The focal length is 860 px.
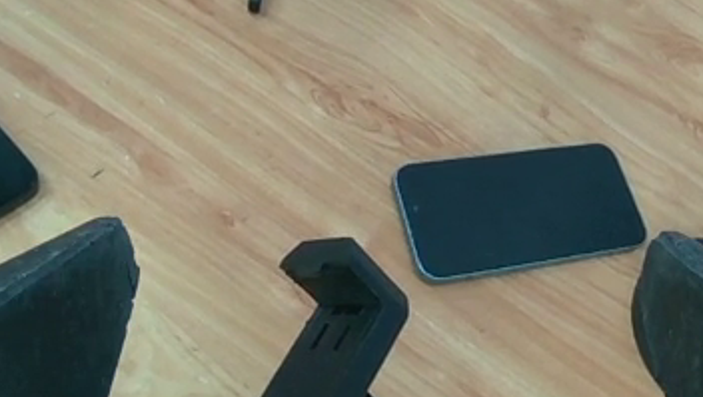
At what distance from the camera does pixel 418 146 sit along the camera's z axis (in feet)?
1.656

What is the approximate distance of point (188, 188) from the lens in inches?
18.31

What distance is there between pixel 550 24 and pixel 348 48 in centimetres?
14.5

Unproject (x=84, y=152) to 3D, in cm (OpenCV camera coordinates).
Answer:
(-14.0, -2.5, 46.4)

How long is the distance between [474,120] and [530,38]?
85 millimetres

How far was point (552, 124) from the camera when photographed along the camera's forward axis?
532 mm

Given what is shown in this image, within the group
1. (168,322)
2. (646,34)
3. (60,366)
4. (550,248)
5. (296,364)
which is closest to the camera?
(60,366)

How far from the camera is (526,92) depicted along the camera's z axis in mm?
539

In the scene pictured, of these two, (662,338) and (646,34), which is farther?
(646,34)

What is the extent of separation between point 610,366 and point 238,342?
0.199 metres

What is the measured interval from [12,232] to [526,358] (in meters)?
0.268

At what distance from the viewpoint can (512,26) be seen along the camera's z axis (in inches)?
22.21

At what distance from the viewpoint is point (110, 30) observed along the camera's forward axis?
503 mm

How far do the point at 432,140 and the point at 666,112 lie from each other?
16.9 centimetres

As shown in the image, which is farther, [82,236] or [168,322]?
[168,322]

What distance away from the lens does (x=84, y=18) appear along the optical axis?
0.504 m

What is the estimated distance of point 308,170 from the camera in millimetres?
484

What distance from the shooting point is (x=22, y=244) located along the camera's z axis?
0.436 metres

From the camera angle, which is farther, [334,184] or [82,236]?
[334,184]

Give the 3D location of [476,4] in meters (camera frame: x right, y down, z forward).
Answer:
(0.085, -0.131, 0.567)

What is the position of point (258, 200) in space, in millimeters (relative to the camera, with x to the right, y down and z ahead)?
(-49, 0, 469)

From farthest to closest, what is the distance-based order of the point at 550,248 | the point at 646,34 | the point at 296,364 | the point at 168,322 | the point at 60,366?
the point at 646,34 > the point at 550,248 > the point at 168,322 > the point at 296,364 > the point at 60,366

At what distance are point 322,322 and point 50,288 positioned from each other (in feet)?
0.337
